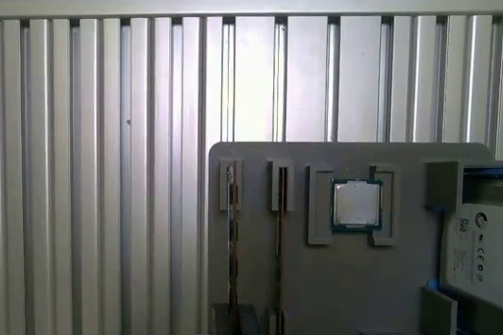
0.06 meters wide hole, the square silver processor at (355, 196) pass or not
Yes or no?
Yes
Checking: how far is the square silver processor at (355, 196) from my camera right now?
0.265 meters
